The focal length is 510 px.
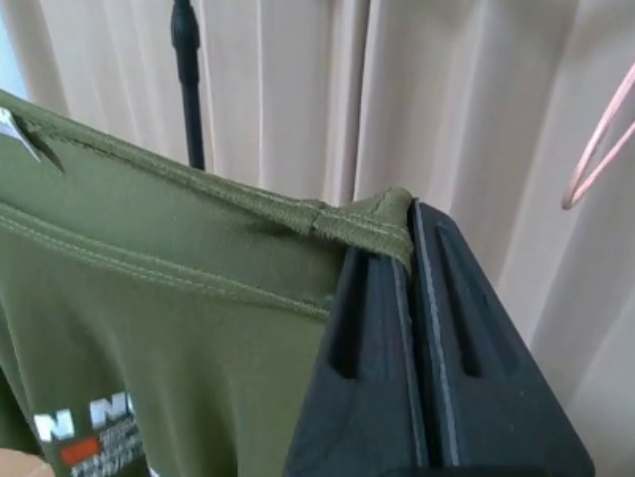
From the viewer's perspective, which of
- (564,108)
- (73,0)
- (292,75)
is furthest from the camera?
(73,0)

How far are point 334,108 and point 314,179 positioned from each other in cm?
14.2

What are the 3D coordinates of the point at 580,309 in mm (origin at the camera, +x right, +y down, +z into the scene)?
(402, 109, 750)

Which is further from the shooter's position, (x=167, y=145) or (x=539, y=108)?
(x=167, y=145)

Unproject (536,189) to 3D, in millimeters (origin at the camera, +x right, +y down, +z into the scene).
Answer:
(310, -69, 701)

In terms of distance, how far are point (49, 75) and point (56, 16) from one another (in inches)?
7.44

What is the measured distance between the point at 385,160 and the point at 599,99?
1.048ft

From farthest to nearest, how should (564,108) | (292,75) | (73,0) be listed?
1. (73,0)
2. (292,75)
3. (564,108)

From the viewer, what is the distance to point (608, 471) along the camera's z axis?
891 millimetres

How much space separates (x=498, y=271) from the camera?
0.805m

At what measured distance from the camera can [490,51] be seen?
637 millimetres

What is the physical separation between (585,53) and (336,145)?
41.9 centimetres

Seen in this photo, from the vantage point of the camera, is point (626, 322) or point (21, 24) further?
point (21, 24)

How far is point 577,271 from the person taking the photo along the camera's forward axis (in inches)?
28.73

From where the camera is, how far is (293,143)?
893mm

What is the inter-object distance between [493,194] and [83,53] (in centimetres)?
93.9

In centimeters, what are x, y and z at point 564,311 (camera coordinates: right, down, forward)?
(39.0, 11.5, 77.6)

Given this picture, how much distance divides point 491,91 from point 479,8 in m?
0.103

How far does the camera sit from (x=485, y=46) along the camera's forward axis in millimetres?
638

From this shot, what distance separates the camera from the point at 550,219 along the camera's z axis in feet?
2.371

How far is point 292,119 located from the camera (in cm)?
86.4

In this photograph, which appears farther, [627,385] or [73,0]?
[73,0]

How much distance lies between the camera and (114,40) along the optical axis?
1084 mm
